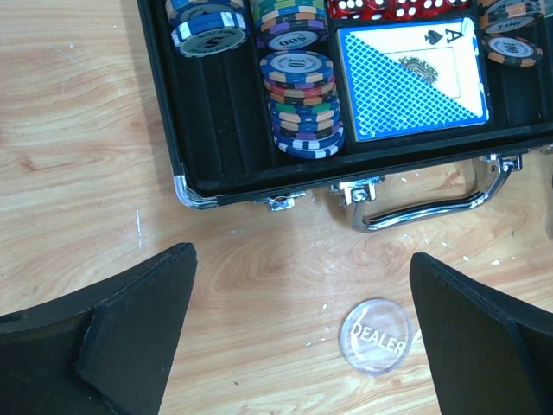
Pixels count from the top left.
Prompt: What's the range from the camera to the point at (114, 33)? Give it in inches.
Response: roughly 8.5 in

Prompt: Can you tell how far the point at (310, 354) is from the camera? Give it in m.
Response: roughly 0.239 m

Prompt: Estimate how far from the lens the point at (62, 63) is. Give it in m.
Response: roughly 0.213 m

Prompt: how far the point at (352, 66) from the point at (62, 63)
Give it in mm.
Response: roughly 161 mm

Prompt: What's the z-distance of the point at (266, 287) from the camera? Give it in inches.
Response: roughly 9.2 in

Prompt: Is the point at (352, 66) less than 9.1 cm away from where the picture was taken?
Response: no

